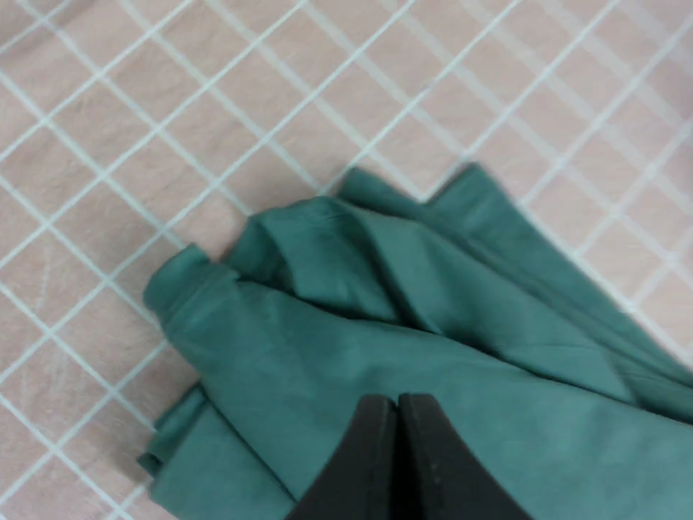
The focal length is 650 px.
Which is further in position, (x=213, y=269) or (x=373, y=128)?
(x=373, y=128)

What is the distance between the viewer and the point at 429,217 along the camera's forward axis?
1.314ft

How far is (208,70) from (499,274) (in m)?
0.221

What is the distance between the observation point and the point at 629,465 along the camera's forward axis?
0.353 meters

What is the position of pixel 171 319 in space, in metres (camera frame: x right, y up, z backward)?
(-0.091, -0.031, -0.344)

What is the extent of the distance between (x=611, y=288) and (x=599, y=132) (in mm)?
106

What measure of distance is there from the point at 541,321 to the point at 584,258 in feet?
0.237

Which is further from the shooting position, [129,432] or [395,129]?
[395,129]

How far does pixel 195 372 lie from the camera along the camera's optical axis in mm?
374

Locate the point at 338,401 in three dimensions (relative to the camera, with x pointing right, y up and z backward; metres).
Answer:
(-0.004, -0.074, -0.344)

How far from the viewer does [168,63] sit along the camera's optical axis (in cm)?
41.6

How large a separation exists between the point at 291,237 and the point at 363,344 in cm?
7.4

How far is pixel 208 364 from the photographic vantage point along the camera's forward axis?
1.107 feet

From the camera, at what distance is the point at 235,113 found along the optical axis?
0.413 metres

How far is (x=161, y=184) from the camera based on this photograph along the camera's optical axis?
0.398 metres

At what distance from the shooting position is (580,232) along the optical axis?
417 mm

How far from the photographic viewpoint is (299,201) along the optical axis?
403 millimetres

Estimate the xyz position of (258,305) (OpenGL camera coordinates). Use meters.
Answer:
(-0.047, -0.024, -0.356)

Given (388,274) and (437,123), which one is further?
(437,123)

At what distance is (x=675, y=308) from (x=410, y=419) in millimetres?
370

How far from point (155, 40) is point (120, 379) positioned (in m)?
0.209
